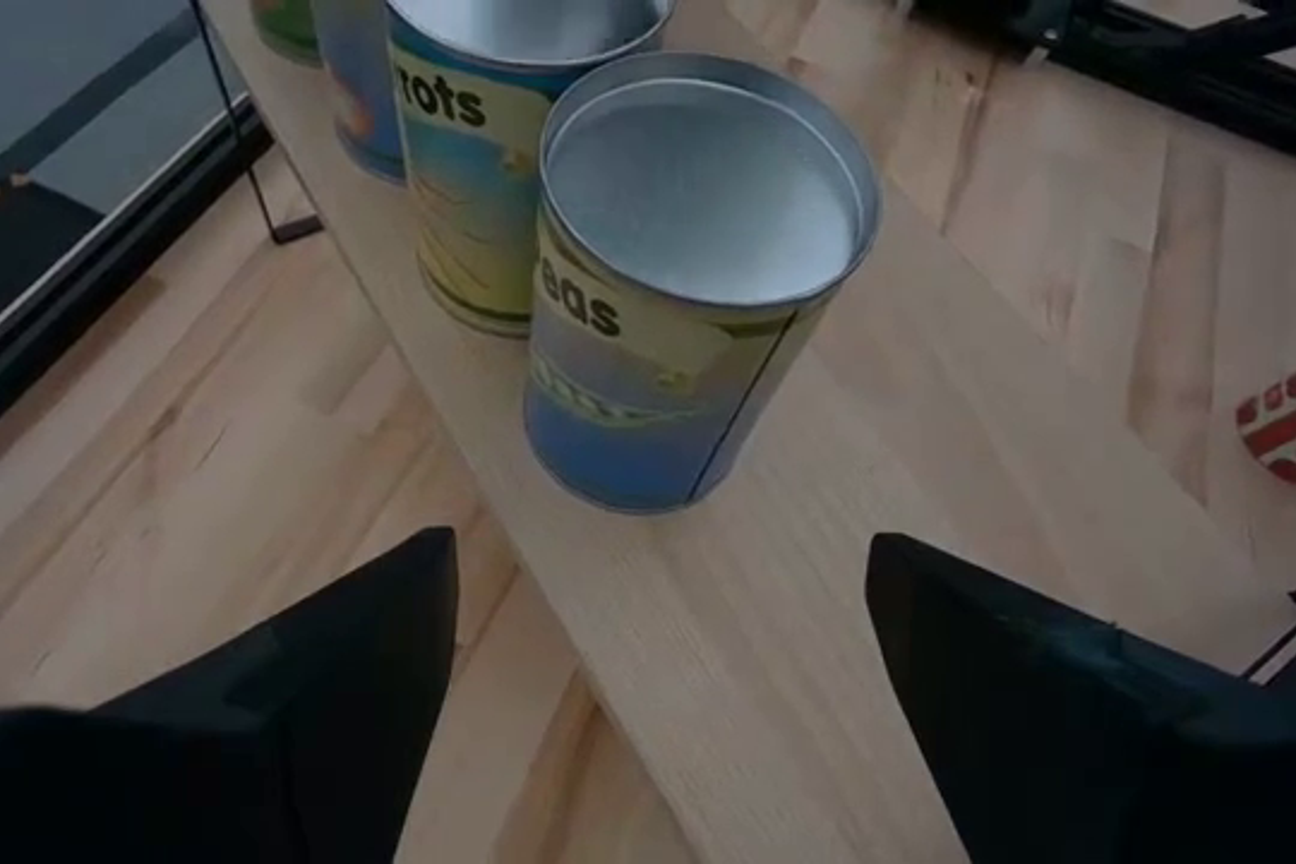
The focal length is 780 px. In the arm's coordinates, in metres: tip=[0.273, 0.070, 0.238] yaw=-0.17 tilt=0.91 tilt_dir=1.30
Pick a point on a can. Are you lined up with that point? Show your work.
Can: at (709, 176)
Where the gripper would land if it went straight down: (562, 797)
Gap right in the image ≈ 0.009 m
Gap up in the image ≈ 0.084 m
Image right, in the arm's axes = (cos(yaw), sin(yaw)) = (cos(-0.17), sin(-0.17)) = (0.986, -0.169)
Image up, in the arm's axes = (-sin(yaw), cos(yaw)) = (0.169, 0.986)
Move = gap right · image right + gap up · image up = 0.009 · (0.986, -0.169) + 0.084 · (0.169, 0.986) = (0.023, 0.081) m
Goal = tip + move = (0.273, 0.070) + (0.023, 0.081) = (0.296, 0.151) m
Length of the move = √(0.023² + 0.081²) = 0.084 m
Lined up (within 0.02 m)? 0.084 ≥ 0.02, so no
